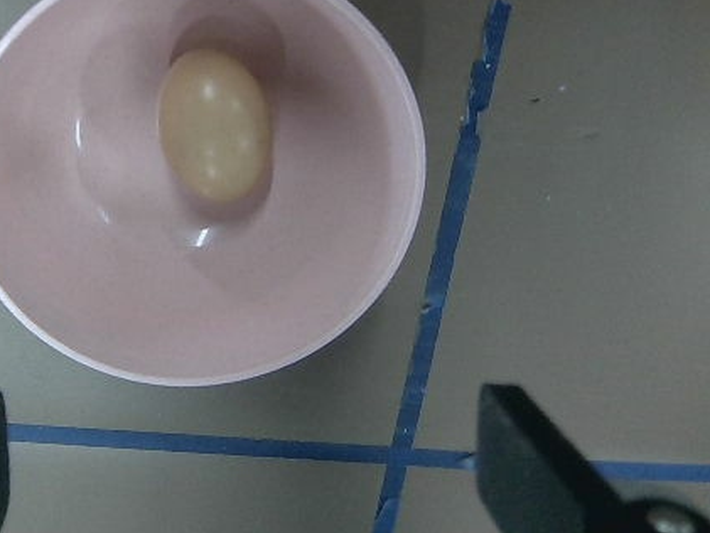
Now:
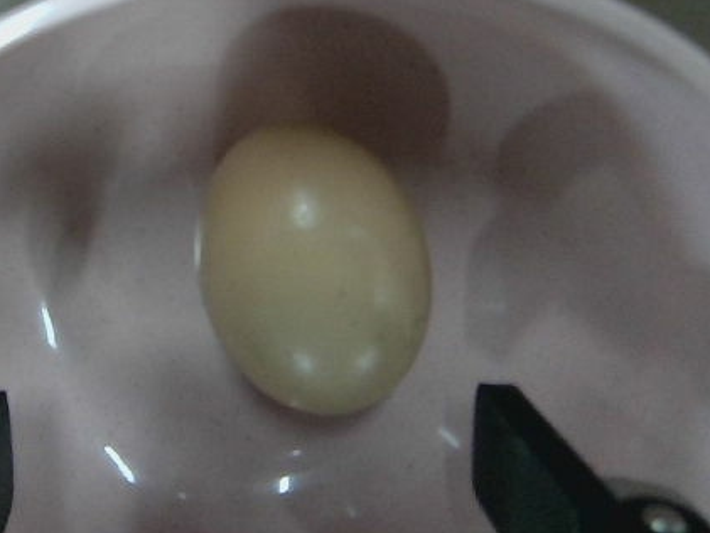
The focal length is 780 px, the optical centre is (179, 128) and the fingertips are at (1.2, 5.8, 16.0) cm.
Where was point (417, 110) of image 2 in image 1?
[273, 51]
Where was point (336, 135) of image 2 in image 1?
[227, 55]
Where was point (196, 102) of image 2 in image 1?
[159, 42]
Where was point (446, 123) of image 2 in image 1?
[288, 59]
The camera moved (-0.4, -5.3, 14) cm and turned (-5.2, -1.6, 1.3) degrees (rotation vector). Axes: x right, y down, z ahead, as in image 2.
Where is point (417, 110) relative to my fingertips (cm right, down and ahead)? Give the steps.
In image 1: (273, 51)
Lens distortion: small
With the camera's turn undone = (273, 51) rotated by (5.2, 1.6, -1.3) degrees = (294, -24)
Shift in y = -24 - 110 = -134 px
Pixels from centre = -24 - 128 = -152 px
Depth = (focal length * move down - pixels from centre * move ahead) / shift = (780 * (-5.3) - (-152) * 14) / (-134) = (-4134 - (-2128)) / (-134) = -2006 / (-134) = 15.0 cm
Right of the camera = (x - centre x) * depth / focal length = (417 - 179) * 15.0 / 780 = 4.6 cm
Down from the camera = (y - centre y) * depth / focal length = (110 - 128) * 15.0 / 780 = -0.3 cm
Offset = (right, down, depth) - fingertips = (4.6, -0.3, 15.0) - (1.2, 5.8, 16.0) = (3.4, -6.1, -1.0) cm
Between the fingers? no
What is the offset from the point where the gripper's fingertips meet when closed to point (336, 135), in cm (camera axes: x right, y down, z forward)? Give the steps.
In image 1: (227, 55)
Lens distortion: small
With the camera's turn undone = (227, 55) rotated by (5.2, 1.6, -1.3) degrees = (247, -19)
Shift in y = -19 - 135 = -154 px
Pixels from centre = -19 - 128 = -147 px
Depth = (focal length * move down - pixels from centre * move ahead) / shift = (780 * (-5.3) - (-147) * 14) / (-154) = (-4134 - (-2058)) / (-154) = -2076 / (-154) = 13.5 cm
Right of the camera = (x - centre x) * depth / focal length = (336 - 179) * 13.5 / 780 = 2.7 cm
Down from the camera = (y - centre y) * depth / focal length = (135 - 128) * 13.5 / 780 = 0.1 cm
Offset = (right, down, depth) - fingertips = (2.7, 0.1, 13.5) - (1.2, 5.8, 16.0) = (1.5, -5.7, -2.5) cm
Between the fingers? no
